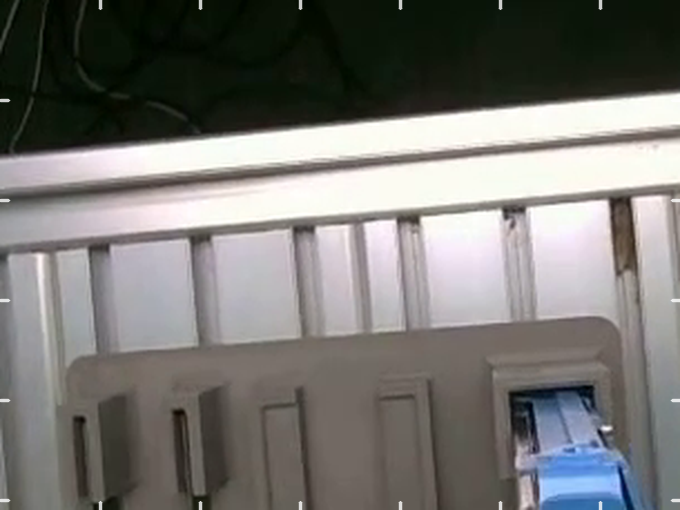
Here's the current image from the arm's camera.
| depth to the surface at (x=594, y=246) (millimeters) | 318 |
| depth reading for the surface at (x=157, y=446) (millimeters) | 336 |
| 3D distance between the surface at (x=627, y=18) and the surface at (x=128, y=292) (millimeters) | 929 |
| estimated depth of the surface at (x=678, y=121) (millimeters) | 311 |
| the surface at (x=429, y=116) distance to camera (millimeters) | 329 |
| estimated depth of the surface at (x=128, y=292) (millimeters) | 352 |
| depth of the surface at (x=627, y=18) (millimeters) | 1099 |
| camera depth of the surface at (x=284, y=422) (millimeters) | 323 |
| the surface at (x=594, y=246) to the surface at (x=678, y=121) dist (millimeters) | 56 |
